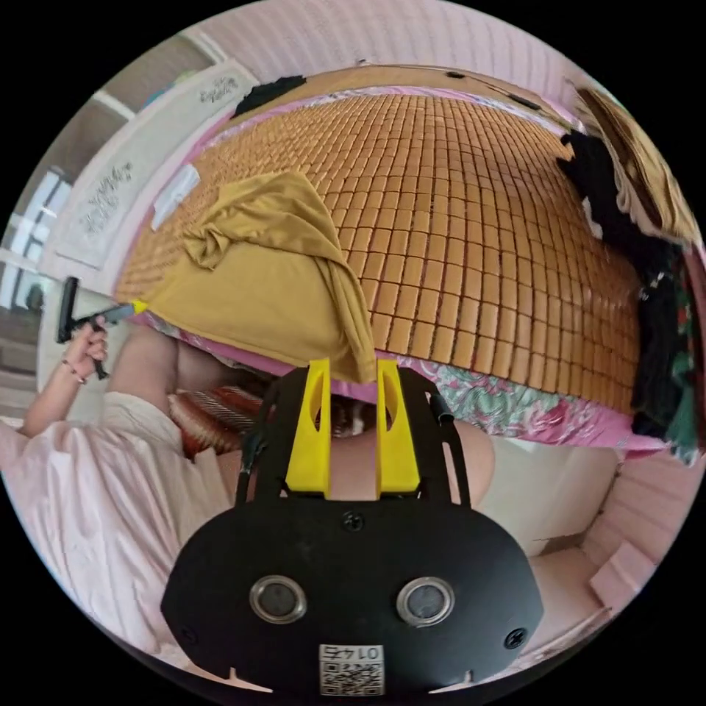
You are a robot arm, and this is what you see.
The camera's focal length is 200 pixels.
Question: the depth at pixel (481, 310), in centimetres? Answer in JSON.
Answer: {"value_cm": 18.3}

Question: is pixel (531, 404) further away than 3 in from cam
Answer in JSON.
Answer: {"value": true}

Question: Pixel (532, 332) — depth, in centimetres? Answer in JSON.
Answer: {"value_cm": 17.0}

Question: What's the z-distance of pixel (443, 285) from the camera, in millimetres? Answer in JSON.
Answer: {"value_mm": 196}

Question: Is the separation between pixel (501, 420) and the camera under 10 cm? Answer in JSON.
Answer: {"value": false}

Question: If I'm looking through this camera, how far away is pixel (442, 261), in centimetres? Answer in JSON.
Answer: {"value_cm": 20.0}

